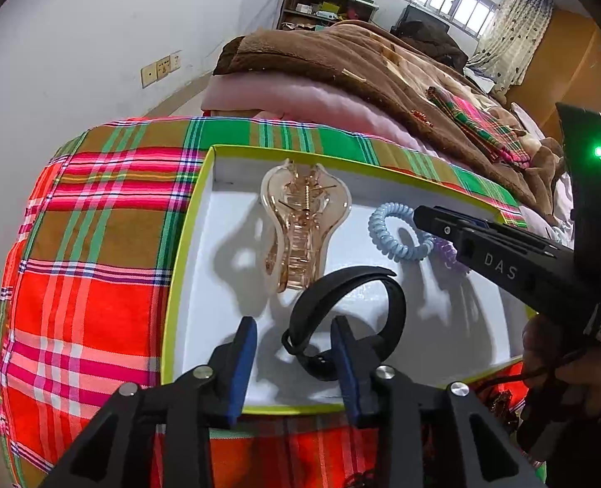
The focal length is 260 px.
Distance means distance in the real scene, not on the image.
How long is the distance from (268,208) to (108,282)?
106 mm

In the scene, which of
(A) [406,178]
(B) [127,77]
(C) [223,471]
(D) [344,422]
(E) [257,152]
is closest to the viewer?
(C) [223,471]

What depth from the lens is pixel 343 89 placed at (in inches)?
13.19

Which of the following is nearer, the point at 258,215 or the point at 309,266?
the point at 309,266

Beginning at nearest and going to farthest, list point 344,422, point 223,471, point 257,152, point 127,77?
1. point 223,471
2. point 344,422
3. point 257,152
4. point 127,77

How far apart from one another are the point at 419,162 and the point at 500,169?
393 mm

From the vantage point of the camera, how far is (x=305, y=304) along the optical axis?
11.0cm

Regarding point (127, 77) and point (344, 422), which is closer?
point (344, 422)

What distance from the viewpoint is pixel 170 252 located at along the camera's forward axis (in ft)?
0.469

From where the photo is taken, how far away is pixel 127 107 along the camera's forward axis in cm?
70.8

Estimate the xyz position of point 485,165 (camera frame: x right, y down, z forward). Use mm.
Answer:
(375, -164, 401)

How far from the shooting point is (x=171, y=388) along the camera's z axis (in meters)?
0.065

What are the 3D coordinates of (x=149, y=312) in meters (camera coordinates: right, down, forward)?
(-0.084, 0.037, 0.121)

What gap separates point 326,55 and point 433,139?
0.754 feet

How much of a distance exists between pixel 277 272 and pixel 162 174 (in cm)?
12.6

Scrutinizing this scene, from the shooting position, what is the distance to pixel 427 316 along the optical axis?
0.160 metres

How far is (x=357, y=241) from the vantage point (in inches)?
7.03

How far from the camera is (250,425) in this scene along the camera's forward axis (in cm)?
10.4

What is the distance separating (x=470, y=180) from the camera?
0.933 ft

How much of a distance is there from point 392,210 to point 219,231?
0.134 m

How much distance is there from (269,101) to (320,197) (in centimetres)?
29.3

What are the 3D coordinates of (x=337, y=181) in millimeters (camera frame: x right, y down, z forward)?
(20, -34, 137)

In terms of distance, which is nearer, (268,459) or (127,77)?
(268,459)
